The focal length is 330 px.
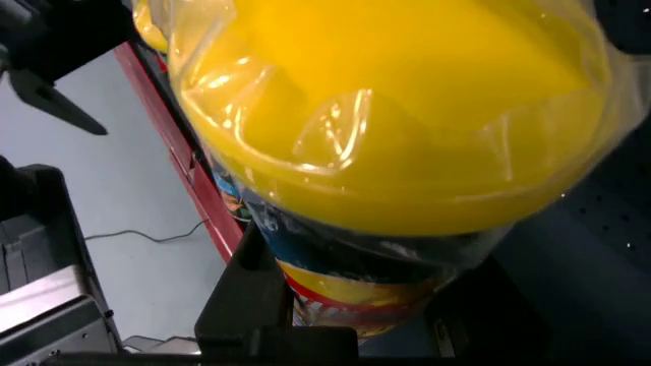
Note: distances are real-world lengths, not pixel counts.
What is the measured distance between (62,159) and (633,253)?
6.173 ft

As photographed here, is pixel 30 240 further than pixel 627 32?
Yes

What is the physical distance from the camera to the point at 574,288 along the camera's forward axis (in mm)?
311

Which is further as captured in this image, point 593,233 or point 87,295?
point 87,295

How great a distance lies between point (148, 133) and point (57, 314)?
1291mm

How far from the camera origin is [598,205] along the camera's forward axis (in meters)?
0.324

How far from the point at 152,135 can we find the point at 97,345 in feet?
4.282

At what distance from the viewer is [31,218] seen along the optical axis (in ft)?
1.602

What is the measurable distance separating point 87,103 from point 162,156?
0.560m

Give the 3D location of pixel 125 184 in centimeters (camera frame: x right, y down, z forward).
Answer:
(-83.9, 0.1, 143.0)

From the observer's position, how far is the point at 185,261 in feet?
4.143

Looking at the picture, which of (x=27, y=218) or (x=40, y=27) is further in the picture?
(x=27, y=218)

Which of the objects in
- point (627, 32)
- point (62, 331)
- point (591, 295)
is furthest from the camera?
point (62, 331)

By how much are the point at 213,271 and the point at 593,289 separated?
1.161 meters

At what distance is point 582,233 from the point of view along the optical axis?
337mm

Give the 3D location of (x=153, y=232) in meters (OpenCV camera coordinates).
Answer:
(-0.665, 0.188, 1.318)

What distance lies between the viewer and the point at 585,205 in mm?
335

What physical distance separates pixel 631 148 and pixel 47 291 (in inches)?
26.01

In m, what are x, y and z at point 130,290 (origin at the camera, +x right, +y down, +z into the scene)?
(-0.696, 0.384, 1.219)

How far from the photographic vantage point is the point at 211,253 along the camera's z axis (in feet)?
4.180

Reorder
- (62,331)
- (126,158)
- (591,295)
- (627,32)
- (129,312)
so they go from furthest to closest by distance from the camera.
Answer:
(126,158) > (129,312) > (62,331) > (591,295) > (627,32)

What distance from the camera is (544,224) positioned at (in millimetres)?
343

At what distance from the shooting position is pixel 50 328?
429mm
